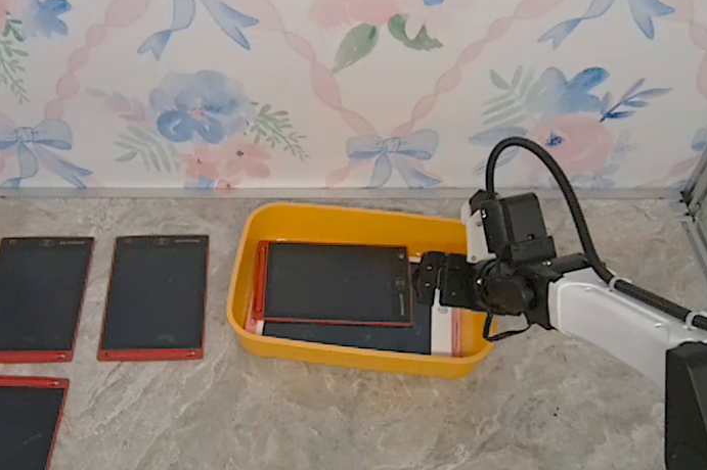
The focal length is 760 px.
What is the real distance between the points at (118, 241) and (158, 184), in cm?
13.6
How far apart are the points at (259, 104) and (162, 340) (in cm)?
38.0
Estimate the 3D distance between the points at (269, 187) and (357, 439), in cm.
46.8
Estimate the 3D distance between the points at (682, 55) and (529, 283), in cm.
54.2
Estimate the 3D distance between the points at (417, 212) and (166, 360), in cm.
45.9
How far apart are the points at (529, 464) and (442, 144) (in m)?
0.51
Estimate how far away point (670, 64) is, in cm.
108.4
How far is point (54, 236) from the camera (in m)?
1.18
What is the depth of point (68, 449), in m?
0.95
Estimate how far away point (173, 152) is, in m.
1.20
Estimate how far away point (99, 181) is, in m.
1.25
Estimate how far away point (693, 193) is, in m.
1.24
